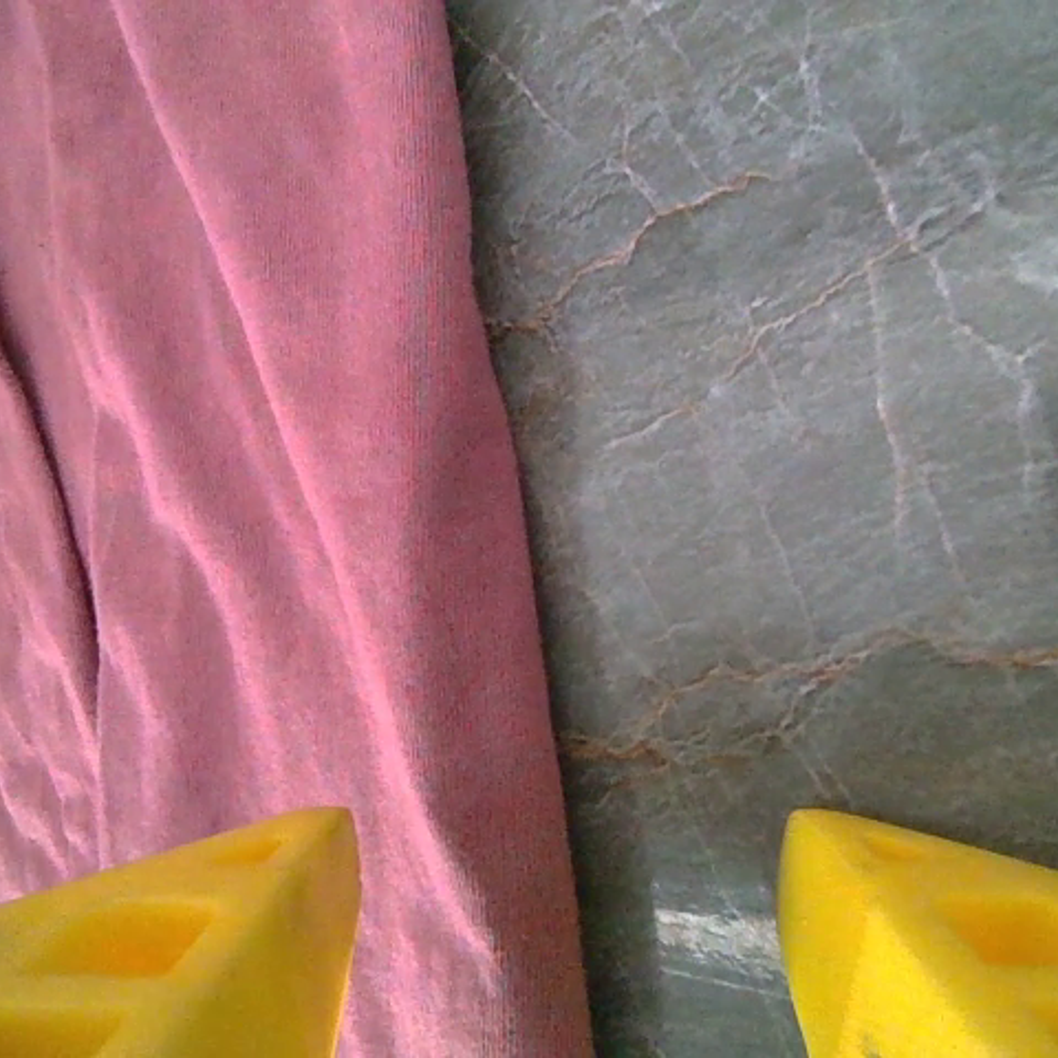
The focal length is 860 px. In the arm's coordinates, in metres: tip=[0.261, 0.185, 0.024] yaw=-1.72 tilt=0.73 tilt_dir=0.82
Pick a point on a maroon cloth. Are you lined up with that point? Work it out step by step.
Maroon cloth: pixel (195, 567)
Spot straight below the gripper: (634, 808)
Gap right in the picture ≈ -0.080 m
Gap up in the picture ≈ 0.024 m
Picture right, in the arm's axes = (cos(yaw), sin(yaw)) = (cos(-1.72), sin(-1.72)) = (-0.149, -0.989)
Picture up, in the arm's axes = (-sin(yaw), cos(yaw)) = (0.989, -0.149)
Move = gap right × picture right + gap up × picture up = -0.080 × (-0.149, -0.989) + 0.024 × (0.989, -0.149) = (0.036, 0.076) m
Target = tip + move = (0.261, 0.185) + (0.036, 0.076) = (0.297, 0.261) m
Distance to move = √(0.036² + 0.076²) = 0.084 m
Lined up (within 0.02 m)? 0.084 ≥ 0.02, so no
